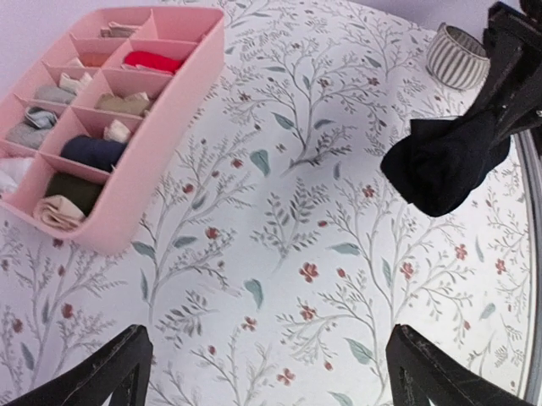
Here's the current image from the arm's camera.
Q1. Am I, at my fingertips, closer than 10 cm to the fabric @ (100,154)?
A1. no

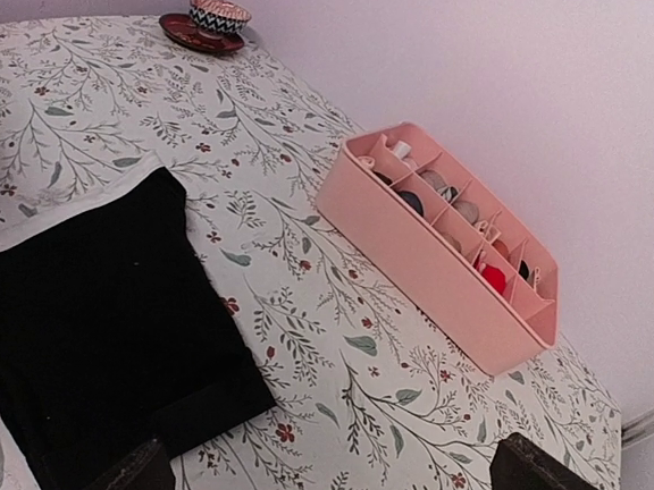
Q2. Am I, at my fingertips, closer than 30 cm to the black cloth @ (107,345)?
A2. yes

